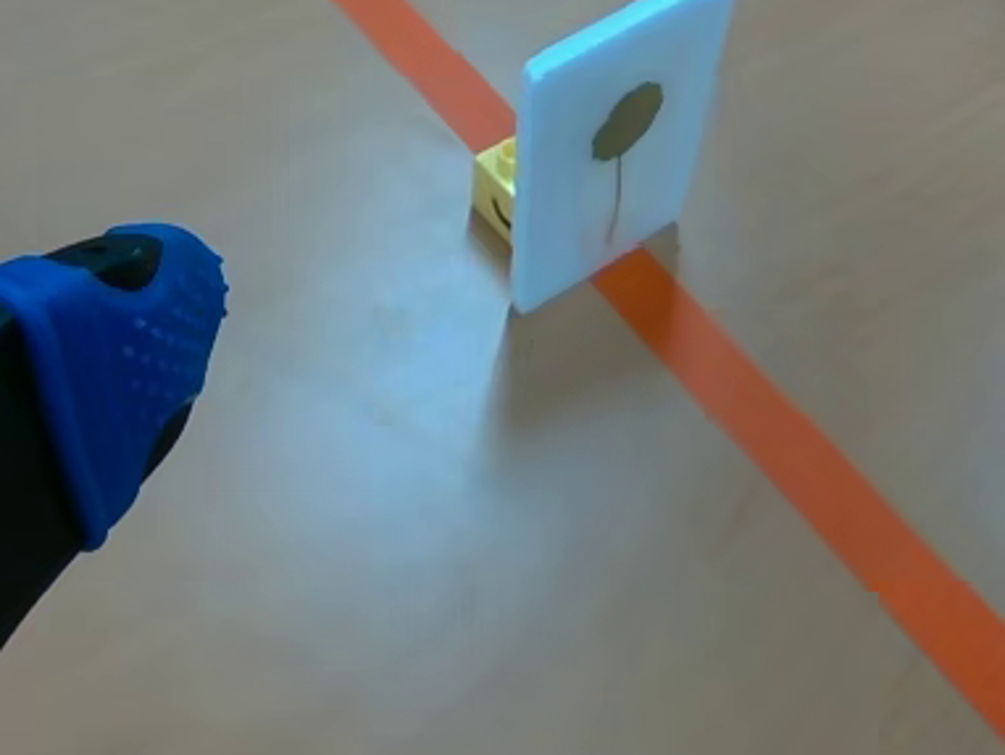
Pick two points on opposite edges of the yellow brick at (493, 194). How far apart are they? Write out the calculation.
Actual span ≈ 2.2 cm
Edges: (492, 226), (497, 142)
Apparent span = sqrt((497 - 492)^2 + (226 - 142)^2) = 84 px
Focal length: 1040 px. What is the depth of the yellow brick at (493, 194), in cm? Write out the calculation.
Distance = focal length * actual span / apparent span = 1040 * 2.2 / 84 = 27.2 cm
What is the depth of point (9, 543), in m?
0.084
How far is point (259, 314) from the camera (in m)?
0.251
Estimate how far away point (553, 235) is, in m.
0.239
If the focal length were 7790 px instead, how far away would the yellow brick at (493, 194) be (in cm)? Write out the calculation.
Distance = focal length * actual span / apparent span = 7790 * 2.2 / 84 = 204.0 cm
